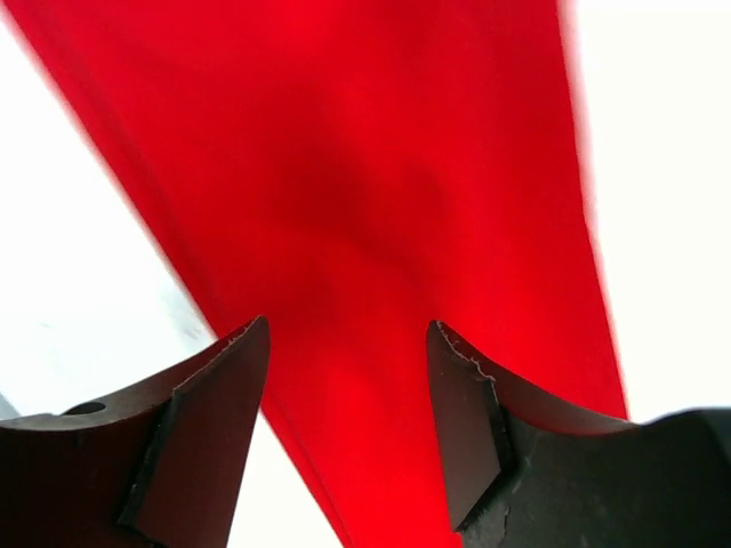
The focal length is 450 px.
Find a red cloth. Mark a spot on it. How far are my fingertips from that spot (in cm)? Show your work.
Where the fingertips would meet: pixel (346, 330), depth ≈ 14.9 cm
Red cloth: pixel (351, 170), depth ≈ 19.5 cm
Forward = object depth - fingertip depth = 19.5 - 14.9 = 4.6 cm
Right of the fingertips ≈ 0.0 cm
Down from the fingertips ≈ -6.5 cm
Total distance = √(forward² + right² + down²) = √(4.6² + 0.0² + (-6.5)²) = 8.0 cm
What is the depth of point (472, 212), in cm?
20.7
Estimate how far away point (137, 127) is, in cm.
18.2
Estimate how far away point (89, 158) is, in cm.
18.8
